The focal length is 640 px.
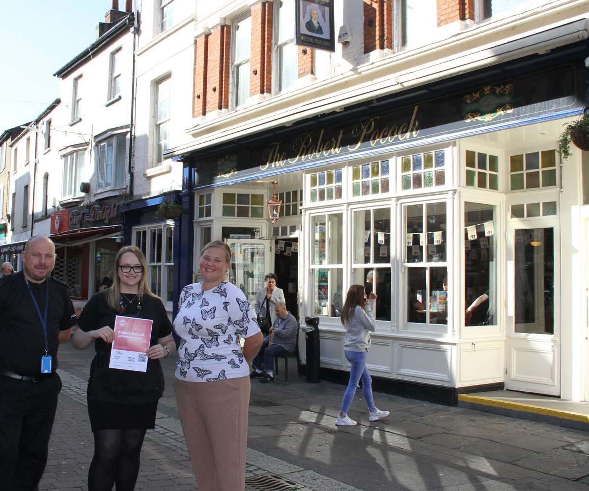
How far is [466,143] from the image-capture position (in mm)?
8601

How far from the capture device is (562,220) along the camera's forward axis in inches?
325

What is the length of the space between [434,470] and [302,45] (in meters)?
6.92

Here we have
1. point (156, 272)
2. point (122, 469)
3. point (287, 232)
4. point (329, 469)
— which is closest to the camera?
point (122, 469)

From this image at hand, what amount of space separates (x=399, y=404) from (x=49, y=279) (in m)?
5.67

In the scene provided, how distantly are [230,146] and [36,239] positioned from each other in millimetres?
8655

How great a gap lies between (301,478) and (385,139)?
5.53 metres

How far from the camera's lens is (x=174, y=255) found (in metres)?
14.8

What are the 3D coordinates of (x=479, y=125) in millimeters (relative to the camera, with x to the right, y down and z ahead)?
(2366, -1535, 8163)

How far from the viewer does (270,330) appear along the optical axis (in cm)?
1087

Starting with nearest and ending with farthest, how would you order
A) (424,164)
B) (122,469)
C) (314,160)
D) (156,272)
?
(122,469)
(424,164)
(314,160)
(156,272)

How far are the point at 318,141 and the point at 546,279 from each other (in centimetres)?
428

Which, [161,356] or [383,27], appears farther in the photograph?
[383,27]

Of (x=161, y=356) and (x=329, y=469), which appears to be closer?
(x=161, y=356)

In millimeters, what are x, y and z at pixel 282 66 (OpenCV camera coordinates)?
(-228, -3392, 12096)

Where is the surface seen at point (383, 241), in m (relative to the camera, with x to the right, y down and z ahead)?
(1.34, -0.05, 9.68)

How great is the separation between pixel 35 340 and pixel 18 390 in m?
0.32

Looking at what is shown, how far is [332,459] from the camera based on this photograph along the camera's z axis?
6.08 m

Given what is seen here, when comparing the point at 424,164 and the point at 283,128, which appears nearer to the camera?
the point at 424,164

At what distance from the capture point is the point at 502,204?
8.99 meters

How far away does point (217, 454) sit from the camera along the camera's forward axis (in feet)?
12.7

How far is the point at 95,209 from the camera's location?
18768 mm

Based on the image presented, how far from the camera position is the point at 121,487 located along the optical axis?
12.8ft
